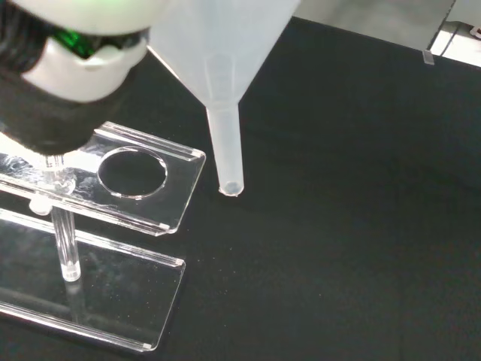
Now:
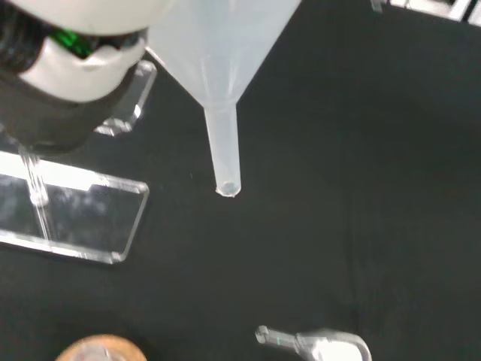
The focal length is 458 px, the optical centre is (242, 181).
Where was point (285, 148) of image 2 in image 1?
[332, 219]
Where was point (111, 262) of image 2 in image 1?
[141, 350]
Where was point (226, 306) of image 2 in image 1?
out of view
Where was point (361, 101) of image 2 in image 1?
[415, 167]
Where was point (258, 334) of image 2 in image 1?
out of view
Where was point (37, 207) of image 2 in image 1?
[69, 282]
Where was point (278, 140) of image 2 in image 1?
[324, 209]
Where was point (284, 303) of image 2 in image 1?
out of view
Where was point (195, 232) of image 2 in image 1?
[233, 317]
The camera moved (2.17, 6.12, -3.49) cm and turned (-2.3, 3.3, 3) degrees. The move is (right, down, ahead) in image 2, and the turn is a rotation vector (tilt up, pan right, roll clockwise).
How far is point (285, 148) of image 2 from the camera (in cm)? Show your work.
Same point in image 1: (332, 219)
Lens distortion: small
With the camera's turn undone = (332, 219) rotated by (2.3, -3.3, -3) degrees = (306, 196)
Disparity in y = 196 - 148 = 48 px
Pixels from centre = 196 - 181 = 15 px
Depth = (focal length * move down - pixels from centre * move ahead) / disparity = (458 * 6.12 - 15 * (-3.49)) / 48 = (2802.96 - (-52.35)) / 48 = 2855.31 / 48 = 59.5 cm
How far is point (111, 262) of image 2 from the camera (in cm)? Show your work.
Same point in image 1: (141, 350)
Lens distortion: small
With the camera's turn undone = (141, 350) rotated by (2.3, -3.3, -3) degrees = (123, 337)
Disparity in y = 337 - 262 = 75 px
Pixels from centre = 337 - 181 = 156 px
Depth = (focal length * move down - pixels from centre * move ahead) / disparity = (458 * 6.12 - 156 * (-3.49)) / 75 = (2802.96 - (-544.44)) / 75 = 3347.4 / 75 = 44.6 cm
